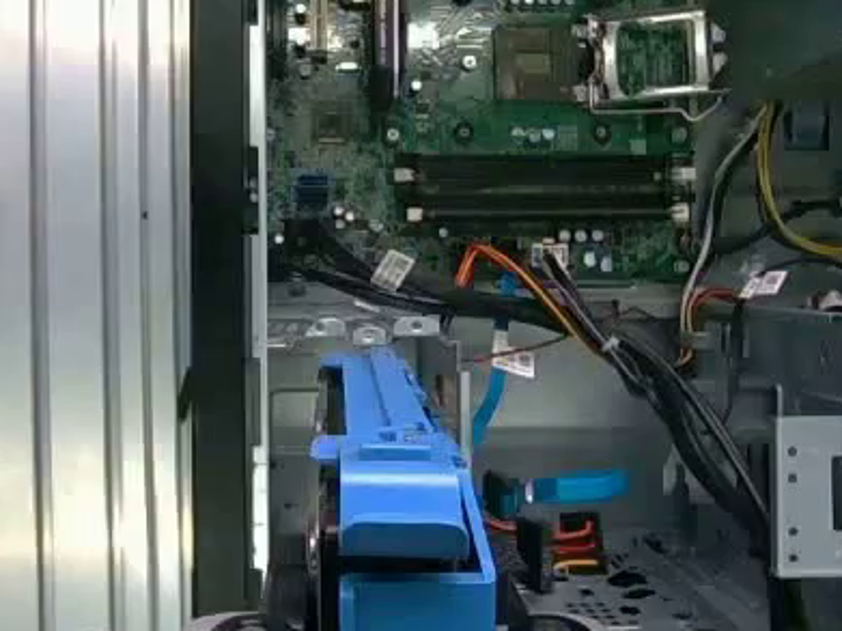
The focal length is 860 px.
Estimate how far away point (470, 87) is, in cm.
46.5
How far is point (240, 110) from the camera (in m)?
0.30
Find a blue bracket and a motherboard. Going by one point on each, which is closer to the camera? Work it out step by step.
Blue bracket: at (414, 614), depth ≈ 11.2 cm
Motherboard: at (453, 145), depth ≈ 46.4 cm
Comparison: 11.2 < 46.4
Closer: blue bracket
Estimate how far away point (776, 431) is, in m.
0.32
